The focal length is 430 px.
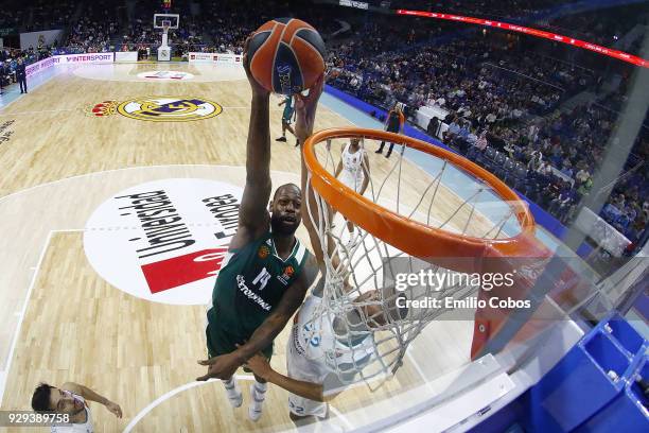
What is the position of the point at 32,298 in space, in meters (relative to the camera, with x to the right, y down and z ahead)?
(-2.84, 0.80, 4.21)

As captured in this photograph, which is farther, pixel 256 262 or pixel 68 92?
pixel 68 92

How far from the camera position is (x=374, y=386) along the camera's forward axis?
10.5 feet

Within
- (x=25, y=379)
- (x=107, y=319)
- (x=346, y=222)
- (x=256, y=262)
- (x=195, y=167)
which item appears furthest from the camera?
(x=195, y=167)

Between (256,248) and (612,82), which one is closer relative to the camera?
(256,248)

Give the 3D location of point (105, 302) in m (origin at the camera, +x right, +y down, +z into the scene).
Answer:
(-2.15, 0.85, 4.25)

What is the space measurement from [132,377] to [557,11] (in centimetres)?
1222

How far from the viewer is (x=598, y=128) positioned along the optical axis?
412 cm

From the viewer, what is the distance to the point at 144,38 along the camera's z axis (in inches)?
851

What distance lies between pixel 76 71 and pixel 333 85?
8976 mm

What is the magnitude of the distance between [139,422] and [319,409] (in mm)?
1453

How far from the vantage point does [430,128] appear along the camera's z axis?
34.9 feet

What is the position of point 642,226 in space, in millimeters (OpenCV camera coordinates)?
(1283, 41, 1748)

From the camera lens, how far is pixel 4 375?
336 cm

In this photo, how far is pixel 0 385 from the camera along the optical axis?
129 inches

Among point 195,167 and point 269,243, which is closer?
point 269,243

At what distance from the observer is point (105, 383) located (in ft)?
11.1

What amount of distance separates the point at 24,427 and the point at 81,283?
1.76 metres

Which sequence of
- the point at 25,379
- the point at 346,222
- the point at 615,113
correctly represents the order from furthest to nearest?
the point at 25,379 > the point at 615,113 > the point at 346,222

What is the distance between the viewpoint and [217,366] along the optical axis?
1922mm

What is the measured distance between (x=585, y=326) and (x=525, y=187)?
16.7 feet

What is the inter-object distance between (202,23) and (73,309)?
2272cm

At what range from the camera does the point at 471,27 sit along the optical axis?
51.0 ft
